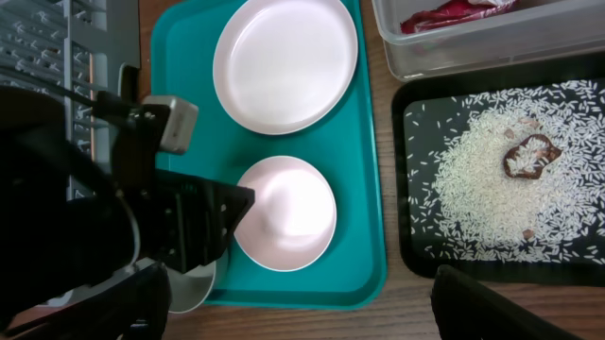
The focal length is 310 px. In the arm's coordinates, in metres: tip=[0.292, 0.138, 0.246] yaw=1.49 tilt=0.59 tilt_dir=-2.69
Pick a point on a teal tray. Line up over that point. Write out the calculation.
Teal tray: pixel (367, 142)
Going straight down, the gripper lands at: (374, 218)
Gap right in the picture ≈ -0.009 m
Gap up in the picture ≈ 0.083 m
Picture right, in the arm's axes = (cos(yaw), sin(yaw)) = (cos(1.49), sin(1.49)) = (0.081, 0.997)
Picture up, in the arm's axes = (-sin(yaw), cos(yaw)) = (-0.997, 0.081)
Move = gap right × picture right + gap up × picture up = -0.009 × (0.081, 0.997) + 0.083 × (-0.997, 0.081) = (-0.083, -0.002) m
Goal = tip + move = (0.292, 0.138) + (-0.083, -0.002) = (0.209, 0.136) m
Distance to move = √((-0.083)² + (-0.002)²) = 0.083 m
Already lined up (within 0.02 m)? 0.083 ≥ 0.02, so no
